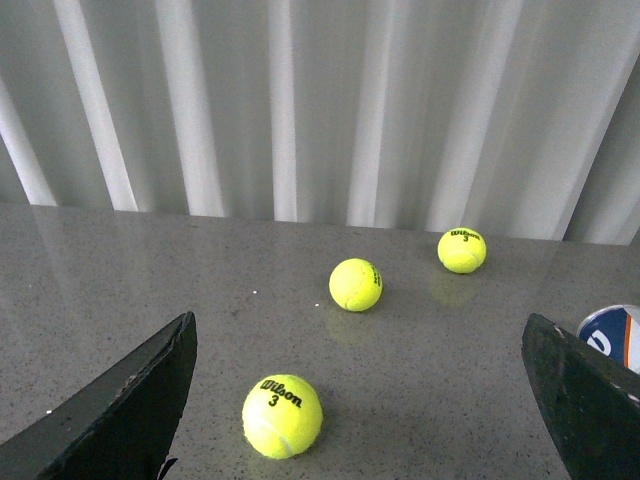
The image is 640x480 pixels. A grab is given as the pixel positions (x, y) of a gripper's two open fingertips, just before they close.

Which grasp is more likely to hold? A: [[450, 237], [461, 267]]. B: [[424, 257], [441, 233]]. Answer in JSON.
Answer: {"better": "A", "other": "slips"}

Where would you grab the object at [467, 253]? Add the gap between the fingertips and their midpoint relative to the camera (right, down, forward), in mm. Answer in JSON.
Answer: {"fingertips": [[432, 245], [491, 256]], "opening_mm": 87, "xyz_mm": [215, 8, 604]}

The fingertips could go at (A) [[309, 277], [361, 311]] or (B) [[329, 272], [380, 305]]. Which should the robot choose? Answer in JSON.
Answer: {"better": "B", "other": "slips"}

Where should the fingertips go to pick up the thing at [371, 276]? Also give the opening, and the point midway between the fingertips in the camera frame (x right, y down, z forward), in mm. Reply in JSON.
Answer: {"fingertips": [[322, 287], [388, 288]], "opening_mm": 86, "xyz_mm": [46, 54, 512]}

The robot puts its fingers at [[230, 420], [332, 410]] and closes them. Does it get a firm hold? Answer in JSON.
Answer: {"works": true}

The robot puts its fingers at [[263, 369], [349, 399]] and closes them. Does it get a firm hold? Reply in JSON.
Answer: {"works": false, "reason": "slips"}

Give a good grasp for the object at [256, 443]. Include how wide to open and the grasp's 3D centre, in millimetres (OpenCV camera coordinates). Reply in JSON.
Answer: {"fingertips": [[230, 420], [333, 418]], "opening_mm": 89, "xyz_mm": [-32, 150, 344]}

